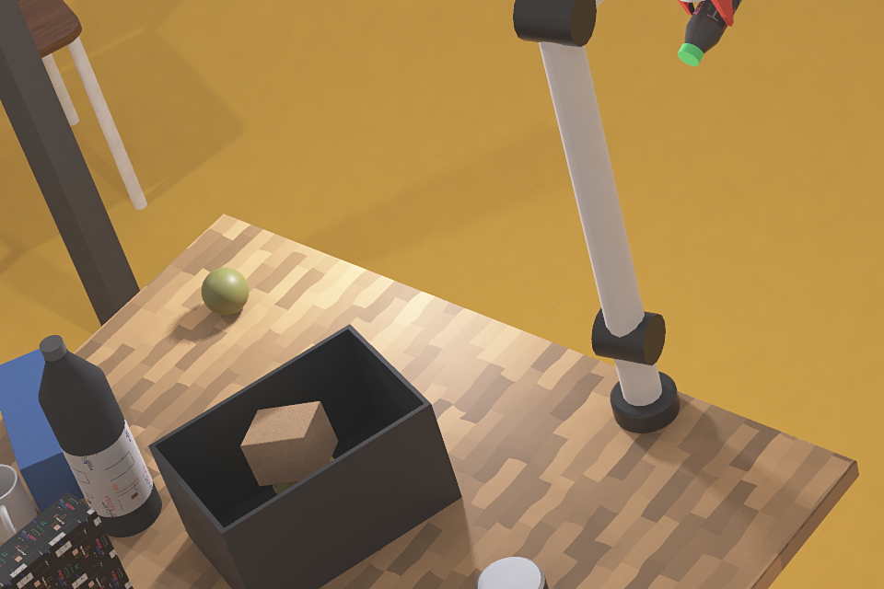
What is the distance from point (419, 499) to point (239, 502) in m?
0.258

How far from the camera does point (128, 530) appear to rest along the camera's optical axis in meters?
3.097

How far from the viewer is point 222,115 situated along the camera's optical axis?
5.062 m

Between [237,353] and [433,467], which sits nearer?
[433,467]

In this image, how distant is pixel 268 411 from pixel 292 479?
0.093 meters

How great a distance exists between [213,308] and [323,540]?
0.541 m

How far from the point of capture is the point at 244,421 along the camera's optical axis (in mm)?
3027

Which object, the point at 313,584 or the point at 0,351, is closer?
the point at 313,584

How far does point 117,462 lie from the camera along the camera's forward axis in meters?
3.026

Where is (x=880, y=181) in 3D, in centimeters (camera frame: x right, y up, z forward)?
(81.1, 20.9, 443.2)

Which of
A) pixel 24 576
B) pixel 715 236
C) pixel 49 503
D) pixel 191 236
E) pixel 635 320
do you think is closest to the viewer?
pixel 24 576

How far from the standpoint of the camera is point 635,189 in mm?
4577

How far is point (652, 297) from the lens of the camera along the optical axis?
434.4 cm

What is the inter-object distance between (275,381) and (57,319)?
1.753 metres

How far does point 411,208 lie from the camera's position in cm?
469.0

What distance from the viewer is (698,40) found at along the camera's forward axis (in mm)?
3013

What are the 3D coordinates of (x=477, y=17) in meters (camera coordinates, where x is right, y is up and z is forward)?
(0.076, 0.592, 5.112)
